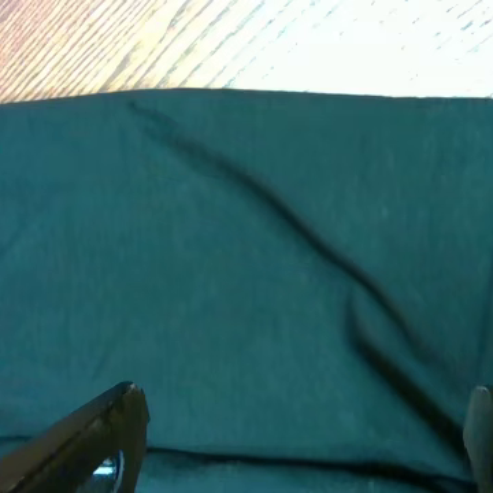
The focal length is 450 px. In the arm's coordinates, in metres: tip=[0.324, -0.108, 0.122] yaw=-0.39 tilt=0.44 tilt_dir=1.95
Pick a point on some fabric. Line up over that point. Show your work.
Fabric: at (252, 251)
Where the gripper would land: (390, 287)
Offset right in the picture ≈ -0.076 m
Offset up in the picture ≈ 0.014 m
Picture right, in the arm's axes = (cos(yaw), sin(yaw)) = (cos(-0.39), sin(-0.39)) = (0.925, -0.380)
Picture up, in the arm's axes = (-sin(yaw), cos(yaw)) = (0.380, 0.925)
Move = offset right · picture right + offset up · picture up = -0.076 · (0.925, -0.380) + 0.014 · (0.380, 0.925) = (-0.065, 0.042) m
New position = tip + move = (0.324, -0.108) + (-0.065, 0.042) = (0.259, -0.066) m
Length of the move = √((-0.065)² + 0.042²) = 0.077 m
Lined up already (within 0.02 m)? 0.077 ≥ 0.02, so no
